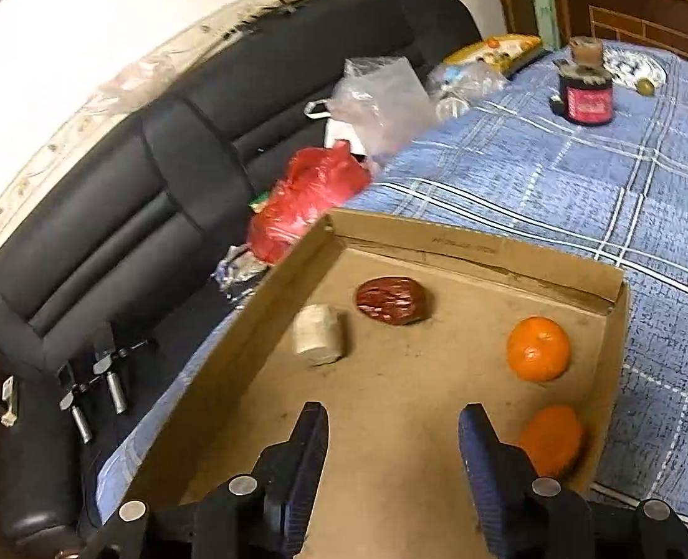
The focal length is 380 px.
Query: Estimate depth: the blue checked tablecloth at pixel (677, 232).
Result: 19.1 cm
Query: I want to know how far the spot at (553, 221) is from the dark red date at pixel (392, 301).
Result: 13.9 cm
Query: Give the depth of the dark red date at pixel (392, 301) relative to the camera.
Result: 21.9 cm
